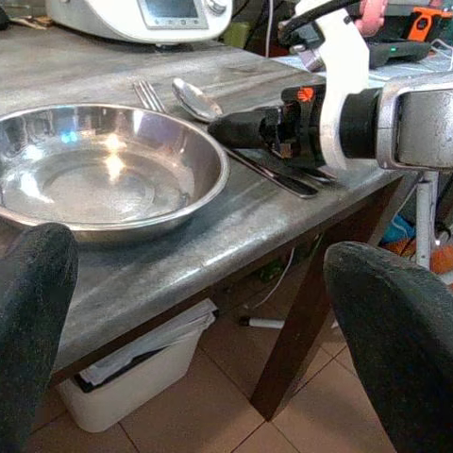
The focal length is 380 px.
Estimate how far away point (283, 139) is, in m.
0.281
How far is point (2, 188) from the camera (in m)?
0.219
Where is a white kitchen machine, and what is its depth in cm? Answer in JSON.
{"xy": [134, 21], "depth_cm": 53.2}
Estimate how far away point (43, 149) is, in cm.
25.7
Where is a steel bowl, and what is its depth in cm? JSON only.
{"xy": [119, 174], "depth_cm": 26.5}
